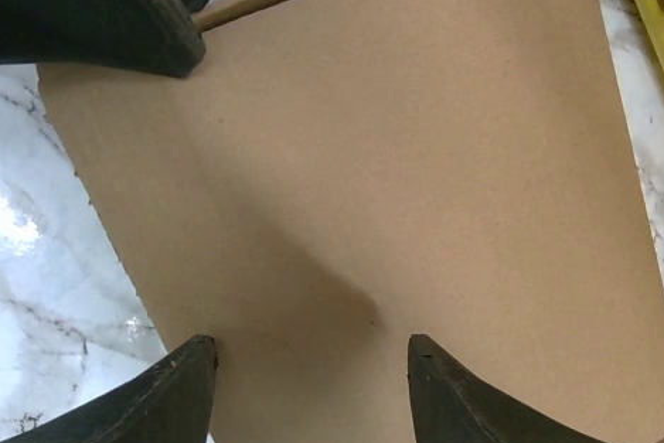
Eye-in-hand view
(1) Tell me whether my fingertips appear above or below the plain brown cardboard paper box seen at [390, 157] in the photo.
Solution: Below.
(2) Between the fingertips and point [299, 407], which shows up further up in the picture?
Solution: The fingertips.
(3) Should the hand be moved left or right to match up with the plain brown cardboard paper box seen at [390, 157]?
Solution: Right.
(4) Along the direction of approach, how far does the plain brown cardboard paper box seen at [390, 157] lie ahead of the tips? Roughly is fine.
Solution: 5cm.
